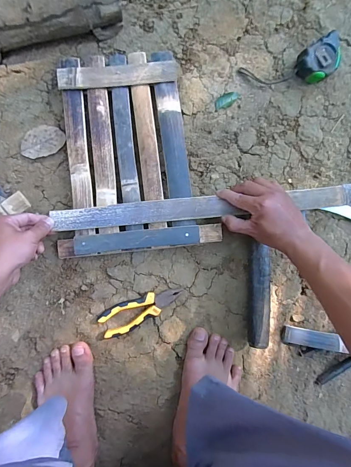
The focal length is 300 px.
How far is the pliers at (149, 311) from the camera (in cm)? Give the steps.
Edges: (98, 323), (183, 289)
True size across the view ~ 15.9 cm
Size in the image = sqrt((183 - 98)**2 + (323 - 289)**2) = 92 px
Distance from the camera = focal length * true size / size in the image = 300 * 15.9 / 92 = 51.8 cm
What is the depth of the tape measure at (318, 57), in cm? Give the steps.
Edges: (295, 74), (340, 44)
True size across the view ~ 10.1 cm
Size in the image = sqrt((340 - 295)**2 + (74 - 44)**2) = 54 px
Distance from the camera = focal length * true size / size in the image = 300 * 10.1 / 54 = 56.1 cm
